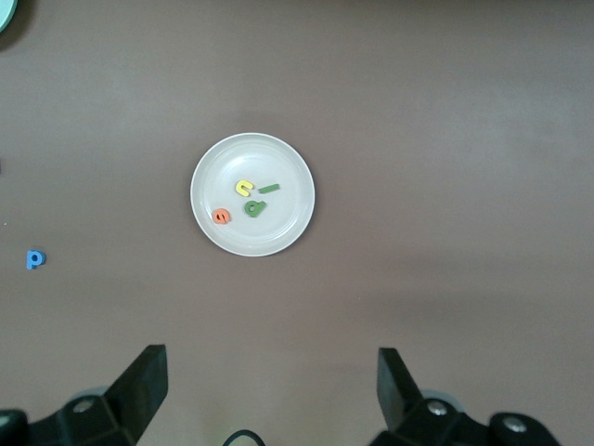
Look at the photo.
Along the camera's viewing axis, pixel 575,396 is 66.5 cm out.
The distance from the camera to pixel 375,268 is 62.2 cm.
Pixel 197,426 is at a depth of 66.6 cm.
